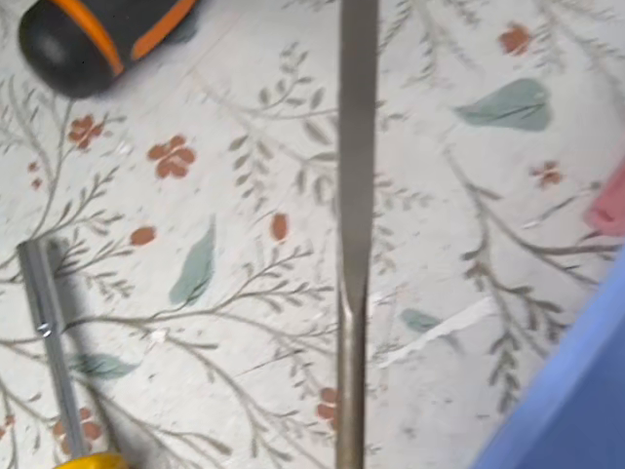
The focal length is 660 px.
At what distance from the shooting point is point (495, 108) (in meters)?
0.234

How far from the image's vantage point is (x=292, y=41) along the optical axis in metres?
0.256

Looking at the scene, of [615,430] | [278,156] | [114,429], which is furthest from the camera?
[278,156]

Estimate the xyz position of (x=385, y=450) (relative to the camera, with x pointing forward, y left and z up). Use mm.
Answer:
(200, -23, -65)

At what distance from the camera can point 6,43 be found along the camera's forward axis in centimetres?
27.5

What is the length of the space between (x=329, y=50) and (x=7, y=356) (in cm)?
15.3

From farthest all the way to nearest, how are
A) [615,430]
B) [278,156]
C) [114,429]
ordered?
1. [278,156]
2. [114,429]
3. [615,430]

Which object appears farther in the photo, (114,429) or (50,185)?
(50,185)

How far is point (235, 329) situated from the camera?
8.73 inches

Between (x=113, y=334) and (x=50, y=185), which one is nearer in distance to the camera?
(x=113, y=334)

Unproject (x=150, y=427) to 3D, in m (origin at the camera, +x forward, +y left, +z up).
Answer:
(0.215, 0.053, -0.061)

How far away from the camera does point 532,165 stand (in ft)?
0.737

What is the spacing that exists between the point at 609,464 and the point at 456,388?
0.051 m

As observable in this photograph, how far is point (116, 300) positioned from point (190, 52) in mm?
92

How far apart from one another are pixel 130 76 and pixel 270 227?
80mm

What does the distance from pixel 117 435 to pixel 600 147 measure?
186 mm

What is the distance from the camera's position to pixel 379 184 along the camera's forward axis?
0.231 m

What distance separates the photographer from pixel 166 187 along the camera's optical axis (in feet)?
0.800

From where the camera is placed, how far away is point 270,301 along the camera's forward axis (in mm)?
223

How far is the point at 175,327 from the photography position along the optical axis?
0.739 ft

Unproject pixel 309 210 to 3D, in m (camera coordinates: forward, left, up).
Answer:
(0.232, 0.001, 0.007)

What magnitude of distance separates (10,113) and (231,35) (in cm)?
8.8
